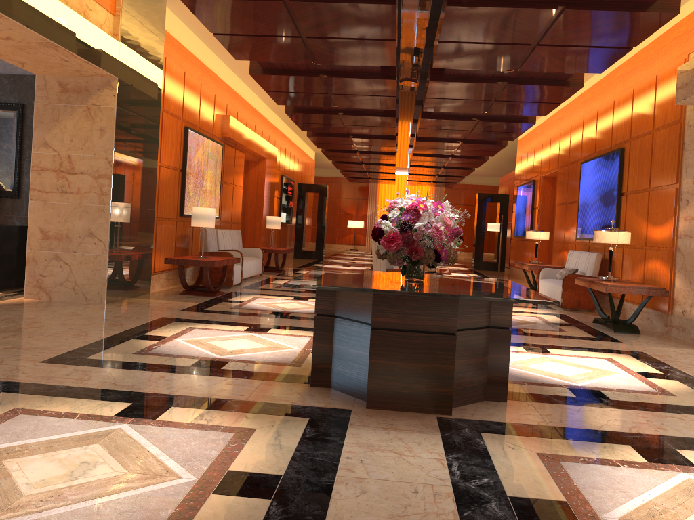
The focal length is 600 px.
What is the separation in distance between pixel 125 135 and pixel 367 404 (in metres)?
5.31

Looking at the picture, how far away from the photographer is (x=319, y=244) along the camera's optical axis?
19868 millimetres

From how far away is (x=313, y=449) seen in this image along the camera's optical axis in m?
2.93

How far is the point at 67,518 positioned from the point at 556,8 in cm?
562

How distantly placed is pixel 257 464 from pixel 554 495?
4.28 feet

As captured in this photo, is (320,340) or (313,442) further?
(320,340)

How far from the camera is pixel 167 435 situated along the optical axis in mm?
3014

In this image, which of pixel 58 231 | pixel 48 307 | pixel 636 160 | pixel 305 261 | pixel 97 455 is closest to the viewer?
pixel 97 455

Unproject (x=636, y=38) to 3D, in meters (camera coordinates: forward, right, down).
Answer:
(6.35, 3.06, -2.09)

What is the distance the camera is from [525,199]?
625 inches

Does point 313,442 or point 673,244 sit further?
point 673,244

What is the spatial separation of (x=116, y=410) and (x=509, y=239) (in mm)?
19447

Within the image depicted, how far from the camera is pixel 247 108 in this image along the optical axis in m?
13.6

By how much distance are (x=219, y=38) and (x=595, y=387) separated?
5.59 m

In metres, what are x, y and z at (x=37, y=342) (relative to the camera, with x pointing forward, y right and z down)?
(4.94, -2.54, 0.88)

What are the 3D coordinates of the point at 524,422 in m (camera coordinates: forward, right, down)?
(3.57, 1.05, 1.11)

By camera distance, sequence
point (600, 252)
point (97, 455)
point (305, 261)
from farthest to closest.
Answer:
point (305, 261) > point (600, 252) > point (97, 455)

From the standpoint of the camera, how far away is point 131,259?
25.8 feet

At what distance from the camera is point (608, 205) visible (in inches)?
378

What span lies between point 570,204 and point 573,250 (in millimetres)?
1524

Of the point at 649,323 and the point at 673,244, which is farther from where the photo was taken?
the point at 649,323

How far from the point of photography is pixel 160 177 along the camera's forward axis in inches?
347

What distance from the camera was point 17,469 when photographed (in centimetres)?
251
